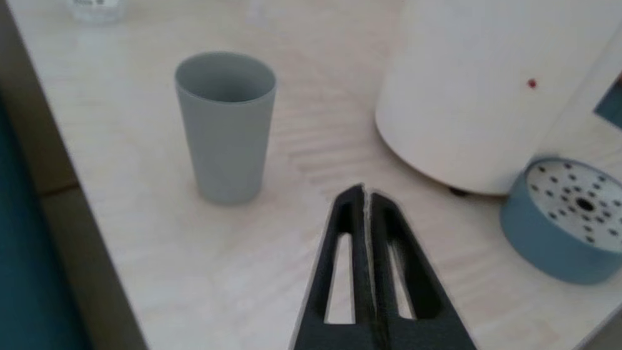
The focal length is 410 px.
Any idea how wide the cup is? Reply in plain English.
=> 0.067 meters wide.
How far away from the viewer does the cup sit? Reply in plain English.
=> 0.311 meters or so.
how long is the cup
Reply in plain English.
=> 0.129 meters, roughly.
